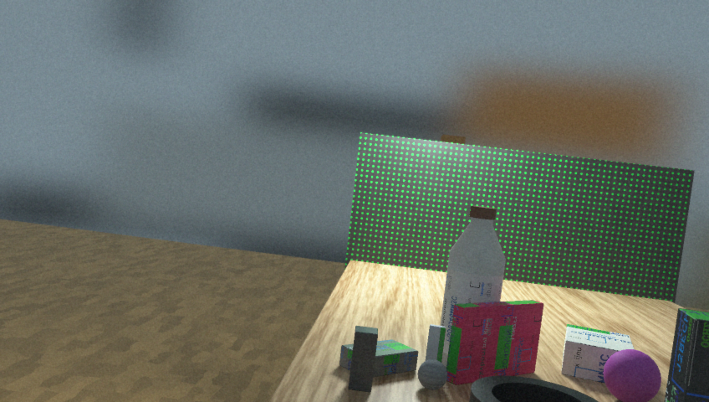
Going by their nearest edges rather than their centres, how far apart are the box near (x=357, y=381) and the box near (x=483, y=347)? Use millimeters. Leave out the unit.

89

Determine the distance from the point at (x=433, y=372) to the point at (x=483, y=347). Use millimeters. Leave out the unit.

82

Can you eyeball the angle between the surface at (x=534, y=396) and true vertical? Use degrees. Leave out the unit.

0

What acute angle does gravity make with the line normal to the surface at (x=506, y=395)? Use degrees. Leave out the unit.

90

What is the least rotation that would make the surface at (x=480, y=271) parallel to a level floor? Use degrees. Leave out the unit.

90

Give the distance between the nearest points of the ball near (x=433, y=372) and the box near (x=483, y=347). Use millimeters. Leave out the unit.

19

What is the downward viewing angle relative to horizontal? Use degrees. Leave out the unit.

3

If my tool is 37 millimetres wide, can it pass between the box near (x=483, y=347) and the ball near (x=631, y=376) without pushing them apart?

yes

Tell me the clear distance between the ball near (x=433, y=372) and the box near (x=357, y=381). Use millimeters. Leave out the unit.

47

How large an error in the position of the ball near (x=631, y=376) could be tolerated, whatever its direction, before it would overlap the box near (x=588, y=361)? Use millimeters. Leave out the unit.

24

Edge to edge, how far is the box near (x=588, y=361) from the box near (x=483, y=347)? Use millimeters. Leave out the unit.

35

